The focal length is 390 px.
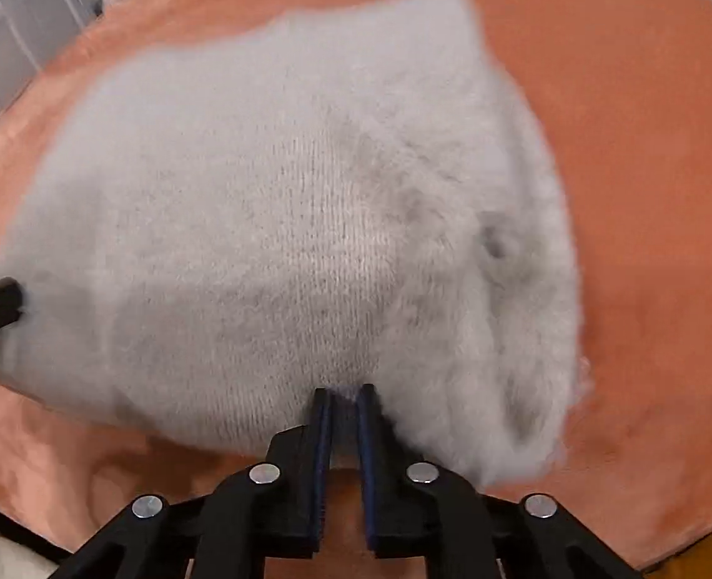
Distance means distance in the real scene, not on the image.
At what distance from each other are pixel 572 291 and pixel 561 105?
17.2 centimetres

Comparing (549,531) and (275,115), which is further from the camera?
(275,115)

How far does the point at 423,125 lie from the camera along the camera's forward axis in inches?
4.53

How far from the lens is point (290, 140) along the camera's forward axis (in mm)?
121

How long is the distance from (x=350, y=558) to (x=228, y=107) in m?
0.17

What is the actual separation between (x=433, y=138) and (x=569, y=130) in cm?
13.2

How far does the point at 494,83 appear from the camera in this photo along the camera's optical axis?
0.13m

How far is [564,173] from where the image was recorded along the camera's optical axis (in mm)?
171

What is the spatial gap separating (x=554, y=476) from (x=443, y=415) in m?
0.06

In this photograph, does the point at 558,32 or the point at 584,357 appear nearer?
the point at 584,357

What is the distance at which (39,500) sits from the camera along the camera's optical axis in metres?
0.12

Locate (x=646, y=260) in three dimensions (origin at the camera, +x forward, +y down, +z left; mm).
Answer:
(141, -15, -134)

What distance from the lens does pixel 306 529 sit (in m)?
0.06

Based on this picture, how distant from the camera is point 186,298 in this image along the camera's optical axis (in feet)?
0.35

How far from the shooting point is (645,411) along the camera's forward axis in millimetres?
112

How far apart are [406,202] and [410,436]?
0.204 ft

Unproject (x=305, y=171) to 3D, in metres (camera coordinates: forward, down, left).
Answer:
(0.115, -0.036, 0.015)

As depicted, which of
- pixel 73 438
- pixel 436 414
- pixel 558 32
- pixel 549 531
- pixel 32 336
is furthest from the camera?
pixel 558 32

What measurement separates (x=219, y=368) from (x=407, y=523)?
0.07 m

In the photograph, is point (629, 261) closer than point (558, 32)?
Yes

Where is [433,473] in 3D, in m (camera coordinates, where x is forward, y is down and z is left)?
(0.069, 0.036, -0.015)

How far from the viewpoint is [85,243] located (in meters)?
0.12

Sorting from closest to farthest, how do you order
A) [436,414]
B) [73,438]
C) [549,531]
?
[549,531] → [436,414] → [73,438]
